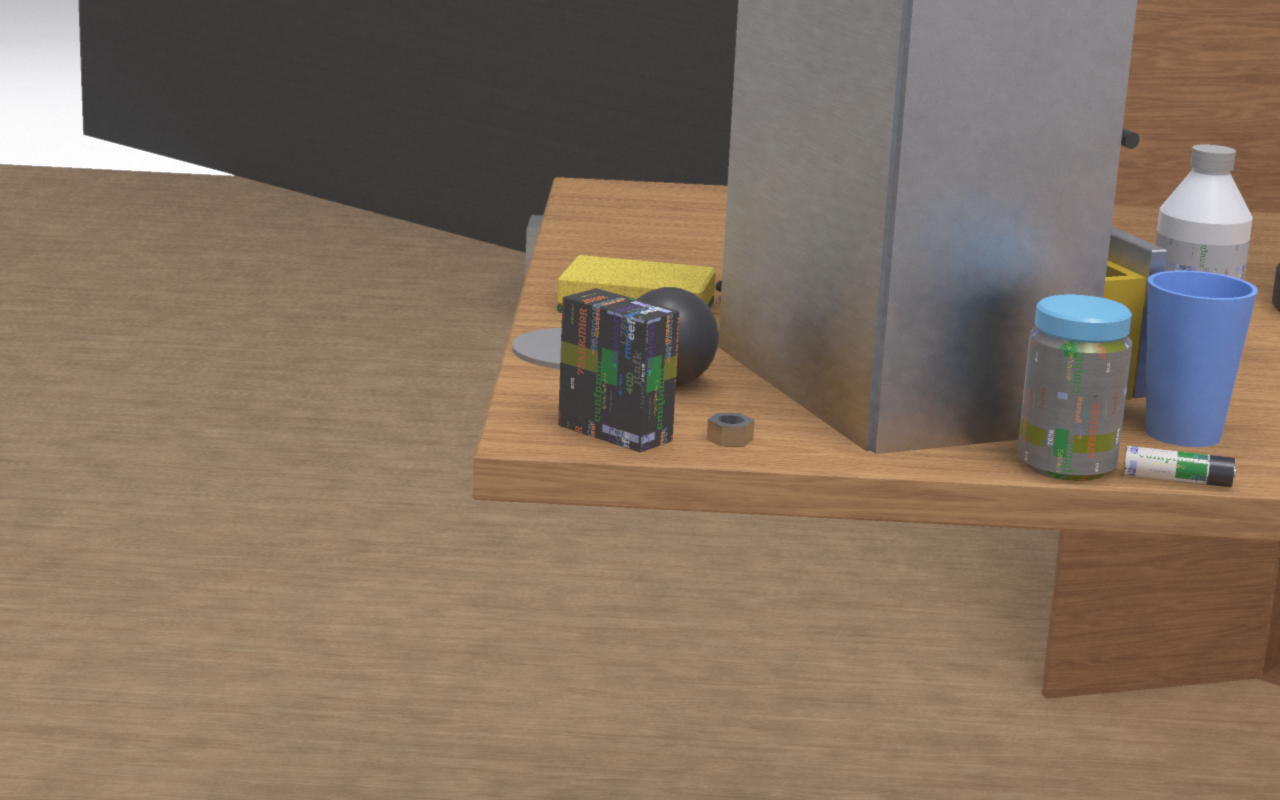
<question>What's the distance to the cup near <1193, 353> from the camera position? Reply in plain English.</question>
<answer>About 1.41 meters from the camera.</answer>
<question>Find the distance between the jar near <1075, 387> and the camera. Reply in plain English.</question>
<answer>1.34 meters.</answer>
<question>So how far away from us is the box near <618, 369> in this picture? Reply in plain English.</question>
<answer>Approximately 1.37 meters.</answer>
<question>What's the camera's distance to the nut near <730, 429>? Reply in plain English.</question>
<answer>Roughly 1.39 meters.</answer>
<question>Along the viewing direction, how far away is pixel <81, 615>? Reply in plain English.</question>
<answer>Around 3.34 meters.</answer>
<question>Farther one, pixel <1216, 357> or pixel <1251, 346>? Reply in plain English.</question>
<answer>I'd go with pixel <1251, 346>.</answer>
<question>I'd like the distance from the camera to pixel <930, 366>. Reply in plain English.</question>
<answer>1.39 meters or so.</answer>
